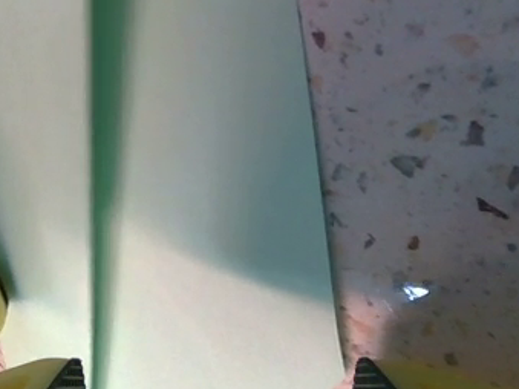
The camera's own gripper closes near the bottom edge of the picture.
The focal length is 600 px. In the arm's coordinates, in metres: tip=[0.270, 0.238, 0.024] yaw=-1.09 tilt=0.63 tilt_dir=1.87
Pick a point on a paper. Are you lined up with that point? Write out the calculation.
Paper: at (216, 342)
Going straight down, the gripper lands at: (276, 331)
Error right in the image ≈ -0.013 m
Error up in the image ≈ -0.008 m
Image right, in the arm's axes = (cos(yaw), sin(yaw)) = (cos(-1.09), sin(-1.09)) = (0.462, -0.887)
Image up, in the arm's axes = (-sin(yaw), cos(yaw)) = (0.887, 0.462)
Move = error right × image right + error up × image up = -0.013 × (0.462, -0.887) + (-0.008) × (0.887, 0.462) = (-0.013, 0.008) m
New position = tip + move = (0.270, 0.238) + (-0.013, 0.008) = (0.257, 0.246) m
Length of the move = √((-0.013)² + 0.008²) = 0.015 m
Lined up (within 0.02 m)? 0.015 < 0.02, so yes
